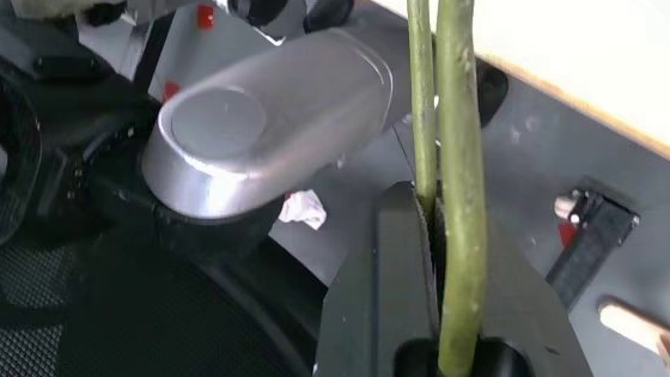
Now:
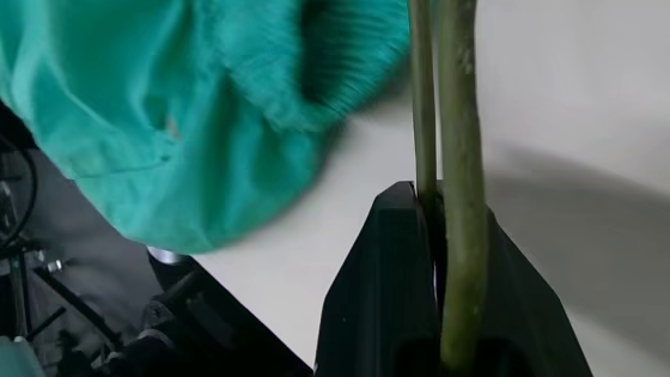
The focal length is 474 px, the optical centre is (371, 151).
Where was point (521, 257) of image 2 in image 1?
on the gripper
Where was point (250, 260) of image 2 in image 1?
out of view
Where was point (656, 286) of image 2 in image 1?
out of view
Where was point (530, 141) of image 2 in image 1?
out of view
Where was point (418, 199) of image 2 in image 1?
on the gripper
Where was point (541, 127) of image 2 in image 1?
out of view
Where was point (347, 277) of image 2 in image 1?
on the gripper
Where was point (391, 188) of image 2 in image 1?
on the gripper
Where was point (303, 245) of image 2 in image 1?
out of view
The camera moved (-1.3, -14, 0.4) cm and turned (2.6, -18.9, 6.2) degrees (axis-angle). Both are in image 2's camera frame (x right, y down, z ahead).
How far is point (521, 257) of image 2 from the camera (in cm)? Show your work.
Match in image 1: it moves with the camera, so can't triangulate
Estimated depth ≈ 7.2 cm
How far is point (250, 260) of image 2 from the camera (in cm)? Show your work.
Match in image 1: out of view, so can't triangulate
Estimated depth ≈ 17.4 cm
